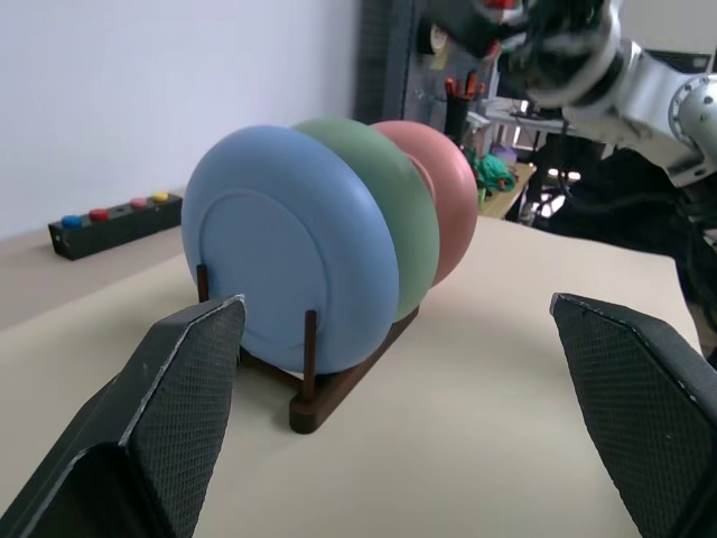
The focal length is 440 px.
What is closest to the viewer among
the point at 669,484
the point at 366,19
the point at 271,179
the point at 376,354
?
the point at 669,484

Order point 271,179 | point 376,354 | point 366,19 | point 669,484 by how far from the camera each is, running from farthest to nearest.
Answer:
point 366,19
point 376,354
point 271,179
point 669,484

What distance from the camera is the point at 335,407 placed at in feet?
1.008

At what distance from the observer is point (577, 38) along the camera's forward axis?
259mm

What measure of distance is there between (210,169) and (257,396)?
15.9 centimetres

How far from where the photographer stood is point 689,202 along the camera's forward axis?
1.046 feet

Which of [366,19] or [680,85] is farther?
[366,19]

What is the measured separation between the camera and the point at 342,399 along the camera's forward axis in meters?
0.314

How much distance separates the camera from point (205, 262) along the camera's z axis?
0.301 m

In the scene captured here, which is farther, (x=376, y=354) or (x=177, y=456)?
(x=376, y=354)

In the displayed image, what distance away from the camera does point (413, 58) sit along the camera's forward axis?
3.034 ft

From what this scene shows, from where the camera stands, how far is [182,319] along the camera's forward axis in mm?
79

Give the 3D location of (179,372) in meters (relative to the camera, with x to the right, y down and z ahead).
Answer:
(-0.028, 0.016, 0.069)

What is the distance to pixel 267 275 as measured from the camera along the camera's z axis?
0.281m

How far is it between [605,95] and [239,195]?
0.248 meters

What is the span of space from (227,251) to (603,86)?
0.269 meters

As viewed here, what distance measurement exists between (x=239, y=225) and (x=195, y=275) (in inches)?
2.61

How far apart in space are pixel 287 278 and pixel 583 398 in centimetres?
20.5

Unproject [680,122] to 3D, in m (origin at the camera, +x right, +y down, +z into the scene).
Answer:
(0.216, -0.101, 0.291)

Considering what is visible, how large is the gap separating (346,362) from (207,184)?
142 mm

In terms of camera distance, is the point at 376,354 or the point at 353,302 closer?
the point at 353,302

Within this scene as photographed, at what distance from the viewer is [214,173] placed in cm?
27.0

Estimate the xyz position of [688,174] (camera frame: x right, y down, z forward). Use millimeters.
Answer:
(232, -70, 305)
